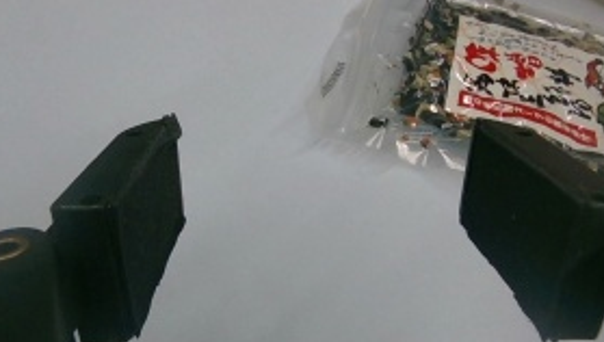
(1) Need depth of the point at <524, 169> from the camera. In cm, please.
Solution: 8.6 cm
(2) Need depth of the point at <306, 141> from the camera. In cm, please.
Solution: 25.5 cm
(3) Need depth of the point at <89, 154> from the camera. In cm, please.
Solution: 23.2 cm
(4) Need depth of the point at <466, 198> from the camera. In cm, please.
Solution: 10.6 cm
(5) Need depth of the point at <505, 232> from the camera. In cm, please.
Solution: 9.2 cm
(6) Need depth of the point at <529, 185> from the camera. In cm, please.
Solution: 8.5 cm
